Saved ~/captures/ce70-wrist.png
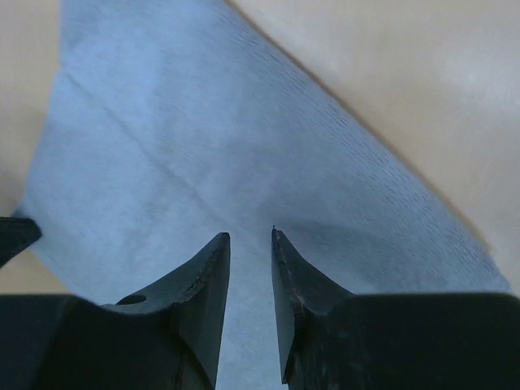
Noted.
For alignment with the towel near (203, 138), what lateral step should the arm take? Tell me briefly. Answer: Best guess: 2.6 centimeters to the left.
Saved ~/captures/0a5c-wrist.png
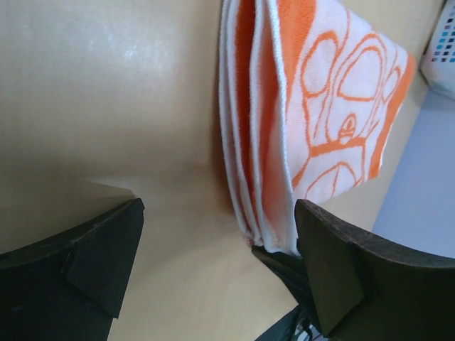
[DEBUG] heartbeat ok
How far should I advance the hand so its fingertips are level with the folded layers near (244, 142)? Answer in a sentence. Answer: I'd say 3.8 centimeters.
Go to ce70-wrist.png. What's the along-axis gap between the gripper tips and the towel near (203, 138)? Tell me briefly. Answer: 5.4 centimeters along the approach axis.
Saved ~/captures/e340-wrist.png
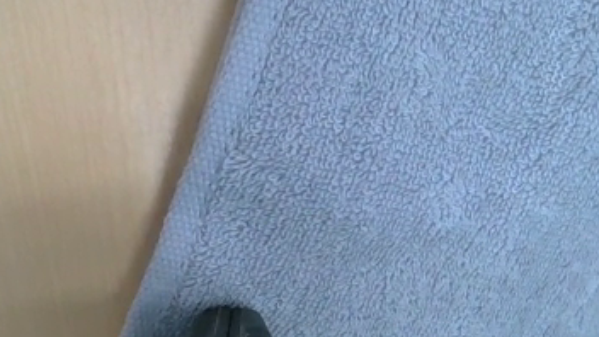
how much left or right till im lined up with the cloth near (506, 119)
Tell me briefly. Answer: Looks like 6.1 centimeters to the right.
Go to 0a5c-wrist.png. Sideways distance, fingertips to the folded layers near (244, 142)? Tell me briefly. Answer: Around 1.5 centimeters to the right.
